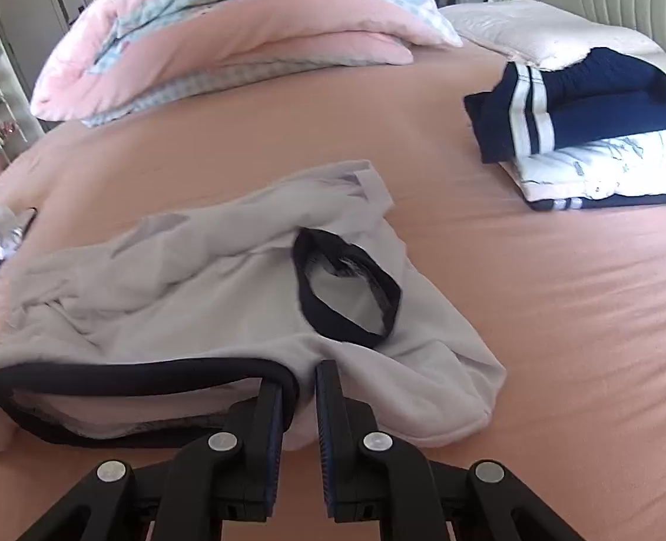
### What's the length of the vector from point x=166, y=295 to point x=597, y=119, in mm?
332 mm.

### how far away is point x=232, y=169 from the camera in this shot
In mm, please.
378 mm.

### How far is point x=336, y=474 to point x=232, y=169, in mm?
364 mm.

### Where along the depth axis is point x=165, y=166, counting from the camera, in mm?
429 mm.

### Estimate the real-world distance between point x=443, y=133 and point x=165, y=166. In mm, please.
347 mm.

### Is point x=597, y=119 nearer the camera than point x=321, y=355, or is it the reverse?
Point x=321, y=355.

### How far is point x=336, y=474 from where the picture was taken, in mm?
69 mm.

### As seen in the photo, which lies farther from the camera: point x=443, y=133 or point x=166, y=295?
Point x=443, y=133.

